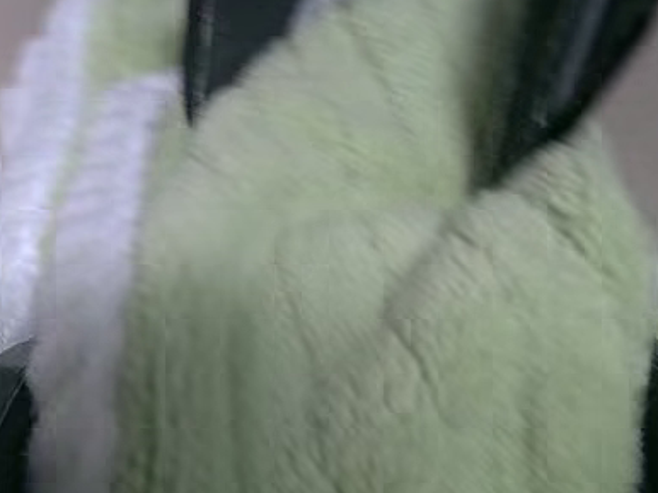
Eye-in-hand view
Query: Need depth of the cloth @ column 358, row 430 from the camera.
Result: ~65 mm.
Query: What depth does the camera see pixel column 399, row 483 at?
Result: ~65 mm.
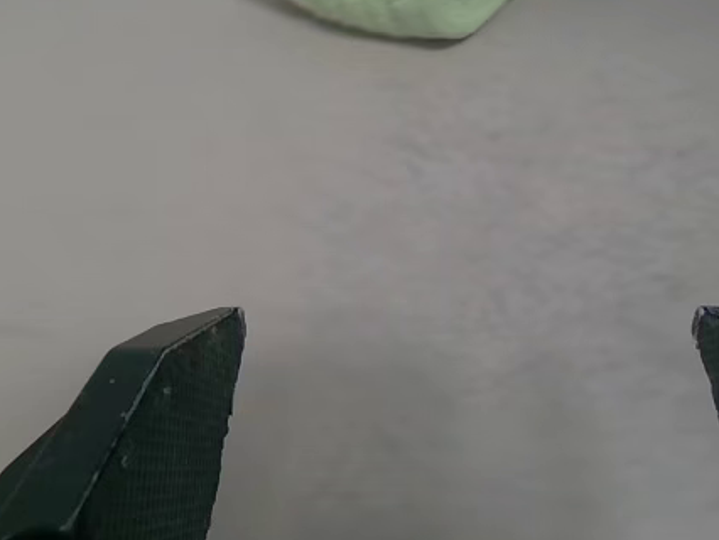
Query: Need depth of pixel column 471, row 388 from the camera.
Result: ~172 mm.
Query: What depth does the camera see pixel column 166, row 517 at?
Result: ~74 mm.
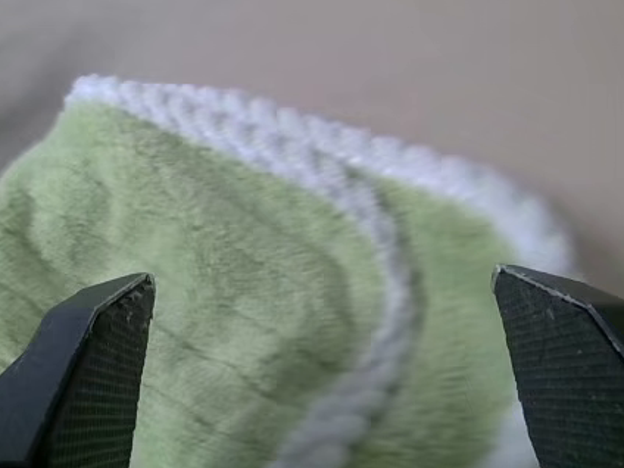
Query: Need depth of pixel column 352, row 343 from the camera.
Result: ~129 mm.
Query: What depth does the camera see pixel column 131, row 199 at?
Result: ~154 mm.
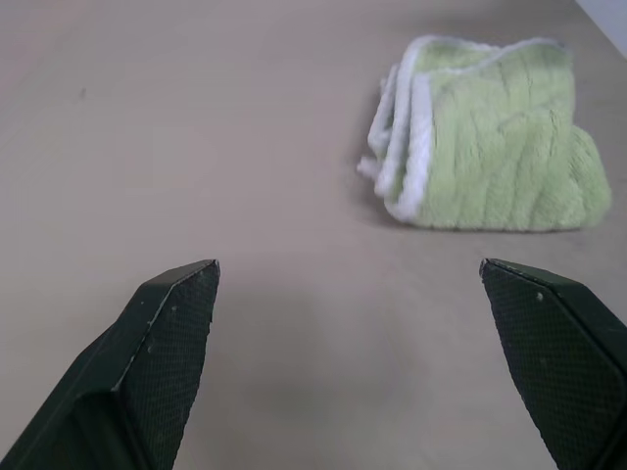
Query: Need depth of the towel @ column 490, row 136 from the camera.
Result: ~189 mm.
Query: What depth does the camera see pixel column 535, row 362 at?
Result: ~79 mm.
